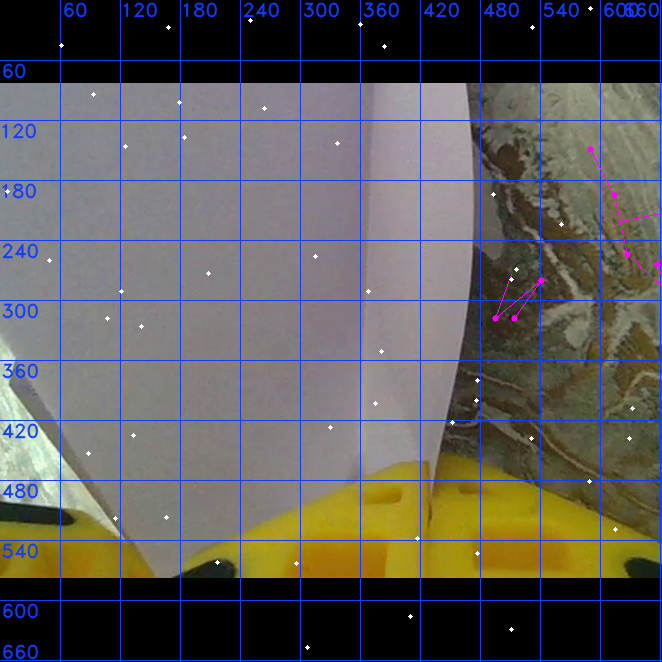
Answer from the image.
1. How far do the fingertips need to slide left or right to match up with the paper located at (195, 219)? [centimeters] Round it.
4 centimetres to the left
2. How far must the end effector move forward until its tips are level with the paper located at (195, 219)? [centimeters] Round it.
2 centimetres
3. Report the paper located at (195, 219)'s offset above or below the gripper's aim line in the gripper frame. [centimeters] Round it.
4 centimetres up
